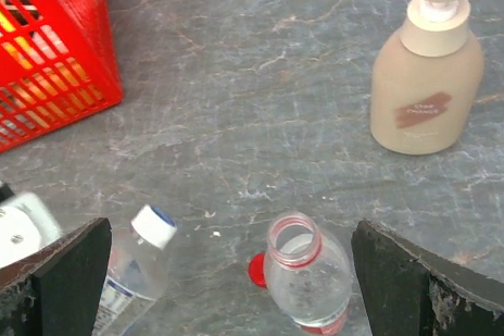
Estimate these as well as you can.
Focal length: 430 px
Q1. To land on the white cap located at 156,228, should the red basket located at 2,49 move up or down on screen?
A1. down

Q2. Which direction in the image, down or up, should the white cap located at 156,228 be moved toward the beige pump soap bottle?
A2. up

Q3. With the red basket located at 2,49 as reference, answer right or left: where is the beige pump soap bottle in the image?
A3. right

